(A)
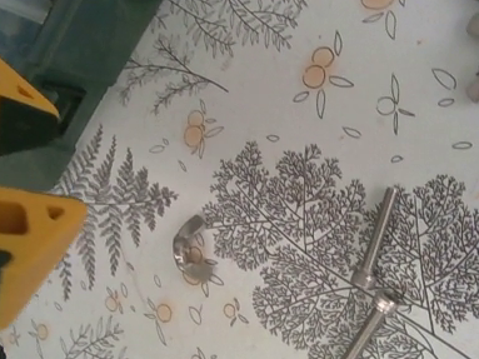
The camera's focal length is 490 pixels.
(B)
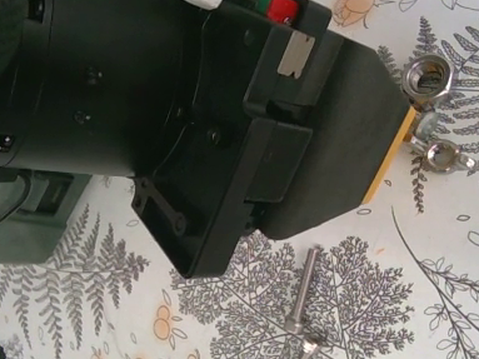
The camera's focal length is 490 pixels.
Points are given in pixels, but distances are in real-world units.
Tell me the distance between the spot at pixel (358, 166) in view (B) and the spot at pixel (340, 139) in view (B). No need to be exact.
2cm.
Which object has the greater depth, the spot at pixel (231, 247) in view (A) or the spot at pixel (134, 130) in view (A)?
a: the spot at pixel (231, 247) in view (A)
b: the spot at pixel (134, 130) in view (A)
b: the spot at pixel (134, 130) in view (A)
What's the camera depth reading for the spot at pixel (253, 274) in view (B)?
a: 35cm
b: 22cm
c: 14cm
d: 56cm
b: 22cm
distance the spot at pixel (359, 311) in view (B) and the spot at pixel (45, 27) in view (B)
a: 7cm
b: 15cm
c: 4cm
b: 15cm
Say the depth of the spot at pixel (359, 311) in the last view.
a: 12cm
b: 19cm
b: 19cm
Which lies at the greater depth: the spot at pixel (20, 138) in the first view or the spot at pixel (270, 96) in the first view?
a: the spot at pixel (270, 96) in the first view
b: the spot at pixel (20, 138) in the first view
a: the spot at pixel (270, 96) in the first view
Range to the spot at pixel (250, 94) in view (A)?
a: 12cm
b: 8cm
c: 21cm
c: 21cm
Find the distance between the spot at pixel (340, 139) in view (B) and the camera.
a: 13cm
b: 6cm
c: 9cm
a: 13cm
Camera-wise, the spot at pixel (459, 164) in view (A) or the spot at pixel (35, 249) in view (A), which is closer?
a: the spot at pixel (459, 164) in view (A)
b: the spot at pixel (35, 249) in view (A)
b: the spot at pixel (35, 249) in view (A)
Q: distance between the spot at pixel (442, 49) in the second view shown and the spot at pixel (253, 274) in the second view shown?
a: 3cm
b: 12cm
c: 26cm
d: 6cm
b: 12cm
